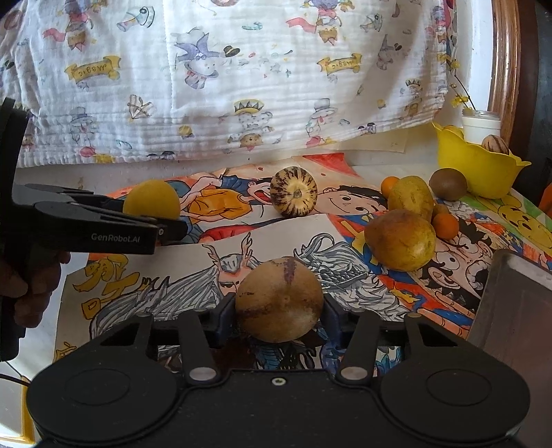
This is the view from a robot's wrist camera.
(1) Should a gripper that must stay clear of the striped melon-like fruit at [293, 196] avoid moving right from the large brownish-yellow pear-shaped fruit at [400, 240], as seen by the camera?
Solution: no
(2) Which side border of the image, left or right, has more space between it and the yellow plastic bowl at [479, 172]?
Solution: left
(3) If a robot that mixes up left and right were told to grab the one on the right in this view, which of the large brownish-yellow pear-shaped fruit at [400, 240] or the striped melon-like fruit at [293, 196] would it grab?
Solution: the striped melon-like fruit
